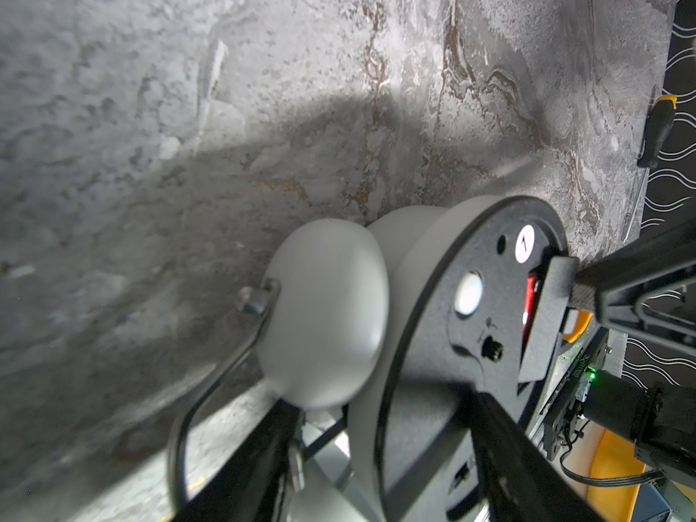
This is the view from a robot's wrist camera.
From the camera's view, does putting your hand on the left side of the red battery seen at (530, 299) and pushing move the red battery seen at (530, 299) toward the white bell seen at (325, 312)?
No
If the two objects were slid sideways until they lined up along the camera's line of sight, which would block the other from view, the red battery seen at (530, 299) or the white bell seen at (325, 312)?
The white bell
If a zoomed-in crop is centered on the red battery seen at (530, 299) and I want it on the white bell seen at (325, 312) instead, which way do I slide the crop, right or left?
Left
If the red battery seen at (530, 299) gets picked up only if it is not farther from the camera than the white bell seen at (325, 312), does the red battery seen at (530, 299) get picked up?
No
